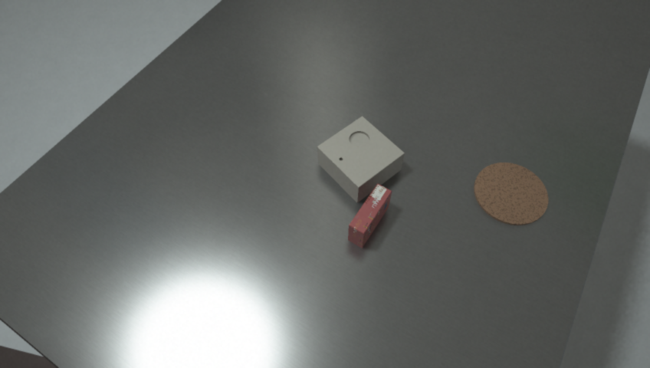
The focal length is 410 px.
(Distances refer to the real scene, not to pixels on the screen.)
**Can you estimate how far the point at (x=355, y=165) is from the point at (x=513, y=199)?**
22.5 cm

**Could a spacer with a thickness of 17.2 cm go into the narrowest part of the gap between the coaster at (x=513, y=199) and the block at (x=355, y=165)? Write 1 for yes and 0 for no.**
0

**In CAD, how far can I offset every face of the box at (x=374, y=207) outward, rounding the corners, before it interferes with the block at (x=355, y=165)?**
1.3 cm

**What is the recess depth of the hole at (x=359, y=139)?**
0.4 cm

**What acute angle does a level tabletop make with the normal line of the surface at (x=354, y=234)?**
0 deg

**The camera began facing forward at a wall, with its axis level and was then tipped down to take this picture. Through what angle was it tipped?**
59 deg

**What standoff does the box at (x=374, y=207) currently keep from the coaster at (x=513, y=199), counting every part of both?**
12.4 cm

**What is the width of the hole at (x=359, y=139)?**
2.9 cm

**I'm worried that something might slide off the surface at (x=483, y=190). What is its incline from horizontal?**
0 deg

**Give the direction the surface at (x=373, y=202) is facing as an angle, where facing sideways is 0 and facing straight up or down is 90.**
90 deg

